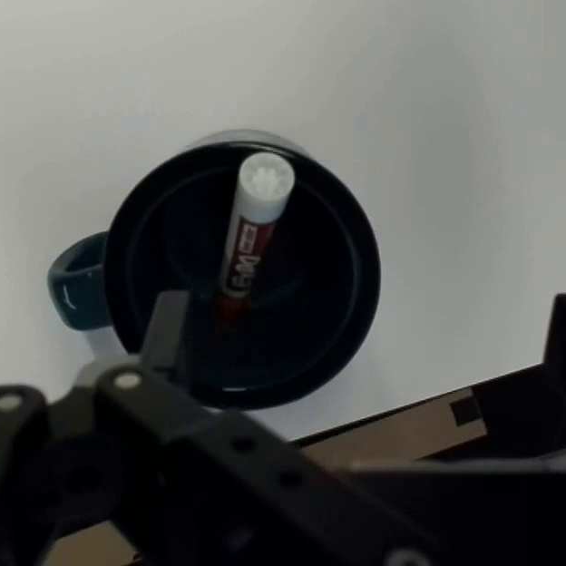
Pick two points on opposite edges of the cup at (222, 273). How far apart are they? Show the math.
True size ≈ 10.2 cm
Edge pixels: (139, 183), (324, 383)
Size in the image = √((324 − 139)² + (383 − 183)²) = 272 px
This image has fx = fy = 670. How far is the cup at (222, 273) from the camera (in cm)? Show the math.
Distance = focal length × true size / size in the image = 670 × 10.2 / 272 = 25.1 cm
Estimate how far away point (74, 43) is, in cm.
30.5
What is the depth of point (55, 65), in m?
0.308
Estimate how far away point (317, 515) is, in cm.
7.7
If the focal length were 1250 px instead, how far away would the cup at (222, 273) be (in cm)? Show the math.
Distance = focal length × true size / size in the image = 1250 × 10.2 / 272 = 46.9 cm
